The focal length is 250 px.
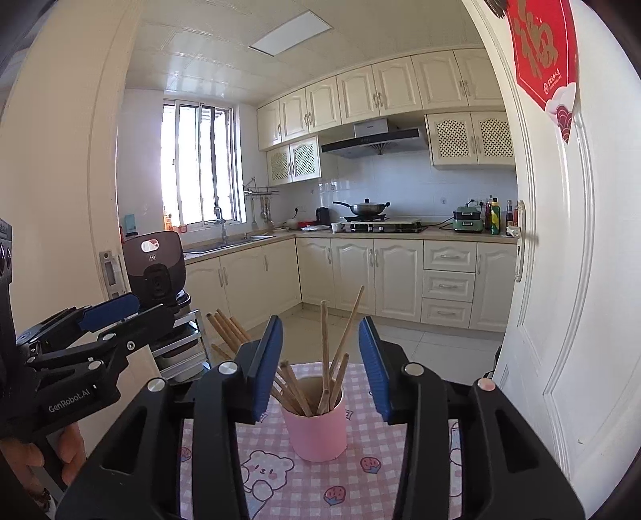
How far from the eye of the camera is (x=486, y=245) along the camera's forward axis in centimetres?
139.6

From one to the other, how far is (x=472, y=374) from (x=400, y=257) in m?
1.00

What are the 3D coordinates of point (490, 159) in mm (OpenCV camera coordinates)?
(1278, -763, 1424)

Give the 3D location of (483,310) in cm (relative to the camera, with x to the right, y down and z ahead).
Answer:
(118.2, 36.3, 148.2)

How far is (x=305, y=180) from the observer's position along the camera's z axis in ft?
8.45

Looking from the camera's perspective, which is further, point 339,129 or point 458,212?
point 339,129

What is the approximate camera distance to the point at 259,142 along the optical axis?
2.57 meters

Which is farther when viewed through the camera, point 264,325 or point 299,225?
point 299,225

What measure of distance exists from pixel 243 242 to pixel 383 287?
4.004ft

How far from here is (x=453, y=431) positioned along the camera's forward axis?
259 mm

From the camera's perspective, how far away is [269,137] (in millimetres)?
2466

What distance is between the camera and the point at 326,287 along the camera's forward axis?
7.467 ft

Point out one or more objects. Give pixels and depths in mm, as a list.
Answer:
- dark appliance (154, 268): 754 mm

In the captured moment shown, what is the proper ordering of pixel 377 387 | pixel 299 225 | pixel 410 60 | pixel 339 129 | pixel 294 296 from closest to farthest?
1. pixel 377 387
2. pixel 410 60
3. pixel 339 129
4. pixel 294 296
5. pixel 299 225

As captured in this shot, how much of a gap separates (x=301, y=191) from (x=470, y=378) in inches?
99.50

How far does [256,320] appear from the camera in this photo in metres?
2.01

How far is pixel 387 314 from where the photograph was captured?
1.97 m

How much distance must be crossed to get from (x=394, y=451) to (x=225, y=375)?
318 mm
